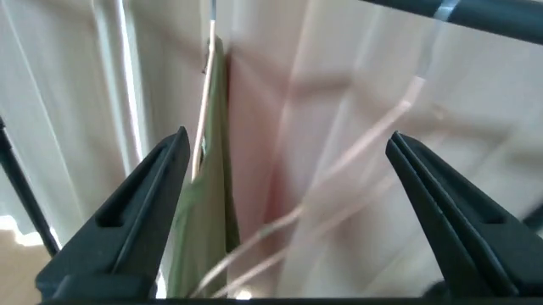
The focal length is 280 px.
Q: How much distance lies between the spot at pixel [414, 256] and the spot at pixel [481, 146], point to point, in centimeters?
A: 31 cm.
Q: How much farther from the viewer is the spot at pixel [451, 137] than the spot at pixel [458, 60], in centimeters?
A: 7 cm.
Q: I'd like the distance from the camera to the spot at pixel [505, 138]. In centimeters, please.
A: 38 cm.
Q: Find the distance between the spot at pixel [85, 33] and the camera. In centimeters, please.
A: 39 cm.
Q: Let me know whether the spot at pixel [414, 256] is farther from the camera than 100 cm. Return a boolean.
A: False
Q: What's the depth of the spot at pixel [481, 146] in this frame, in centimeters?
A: 40 cm.
